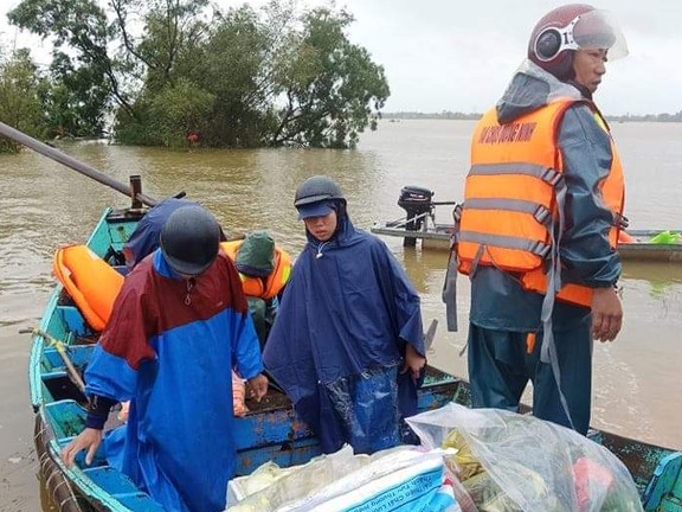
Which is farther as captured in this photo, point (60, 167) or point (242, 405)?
point (60, 167)

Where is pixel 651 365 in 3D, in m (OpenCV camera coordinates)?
(3.19, 1.12, 7.39)

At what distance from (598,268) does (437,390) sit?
5.40ft

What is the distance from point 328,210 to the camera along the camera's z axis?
129 inches

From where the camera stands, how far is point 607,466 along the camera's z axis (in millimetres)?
2558

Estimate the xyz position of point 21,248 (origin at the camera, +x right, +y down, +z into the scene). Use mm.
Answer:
(-5254, -120, 12125)

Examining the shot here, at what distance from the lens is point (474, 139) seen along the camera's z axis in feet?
10.9

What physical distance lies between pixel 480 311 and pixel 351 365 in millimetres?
676

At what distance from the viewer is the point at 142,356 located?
9.77 feet

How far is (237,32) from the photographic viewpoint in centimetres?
3383

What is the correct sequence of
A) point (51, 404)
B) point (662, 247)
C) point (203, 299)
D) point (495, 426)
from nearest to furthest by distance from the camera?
1. point (495, 426)
2. point (203, 299)
3. point (51, 404)
4. point (662, 247)

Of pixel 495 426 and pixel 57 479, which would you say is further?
pixel 57 479

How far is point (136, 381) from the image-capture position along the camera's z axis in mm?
3029

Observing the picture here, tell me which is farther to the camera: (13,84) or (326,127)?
(326,127)

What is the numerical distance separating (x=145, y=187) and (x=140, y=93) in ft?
61.8

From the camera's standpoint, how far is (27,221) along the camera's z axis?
14.7 meters

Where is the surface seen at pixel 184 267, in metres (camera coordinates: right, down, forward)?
(-0.63, 0.05, 2.94)

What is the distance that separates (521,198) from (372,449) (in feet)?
4.62

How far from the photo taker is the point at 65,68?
37.9m

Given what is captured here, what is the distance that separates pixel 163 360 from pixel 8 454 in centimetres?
269

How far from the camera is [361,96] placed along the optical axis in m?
38.1

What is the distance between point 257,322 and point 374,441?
4.80 feet

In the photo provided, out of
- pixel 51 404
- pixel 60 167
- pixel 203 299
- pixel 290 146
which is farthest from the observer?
pixel 290 146
